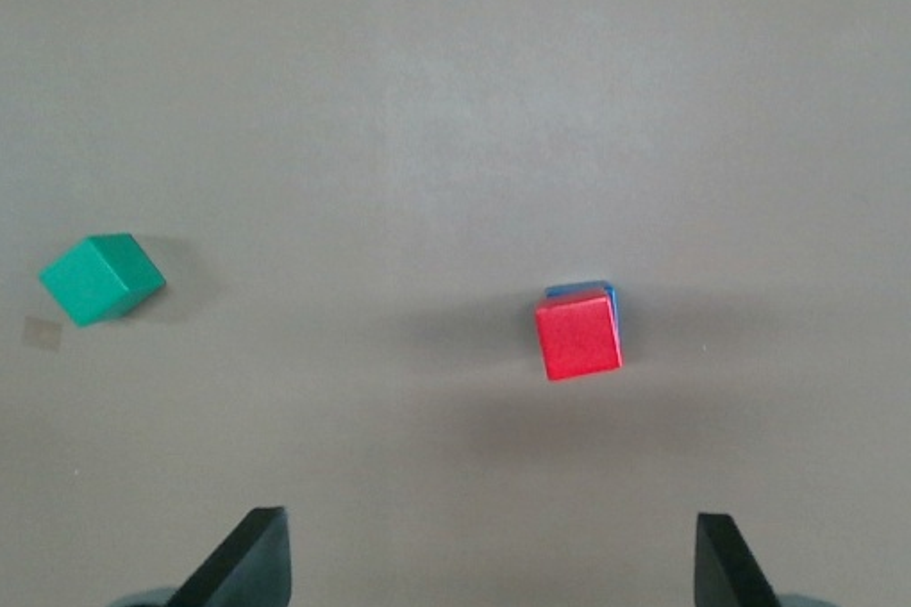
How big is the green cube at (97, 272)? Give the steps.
True size ≈ 6.2 cm
Endpoints: (77, 245), (127, 312)
Size in pixels = √((127 − 77)² + (312 − 245)²) = 84 px
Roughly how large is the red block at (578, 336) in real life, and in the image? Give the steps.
True size ≈ 5.2 cm
Endpoints: (569, 295), (586, 373)
Size in pixels = √((586 − 569)² + (373 − 295)²) = 80 px
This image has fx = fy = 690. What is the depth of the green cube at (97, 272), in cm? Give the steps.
Depth = focal length × true size ÷ size in pixels = 690 × 6.2 ÷ 84 = 50.9 cm
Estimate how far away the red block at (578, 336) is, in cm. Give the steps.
Depth = focal length × true size ÷ size in pixels = 690 × 5.2 ÷ 80 = 44.9 cm
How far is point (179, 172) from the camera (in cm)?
53.2
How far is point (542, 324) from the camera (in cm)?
44.4
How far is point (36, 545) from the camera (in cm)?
56.6
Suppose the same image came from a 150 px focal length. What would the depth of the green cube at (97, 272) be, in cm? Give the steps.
Depth = focal length × true size ÷ size in pixels = 150 × 6.2 ÷ 84 = 11.1 cm
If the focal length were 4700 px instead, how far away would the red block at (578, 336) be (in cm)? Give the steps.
Depth = focal length × true size ÷ size in pixels = 4700 × 5.2 ÷ 80 = 305.5 cm
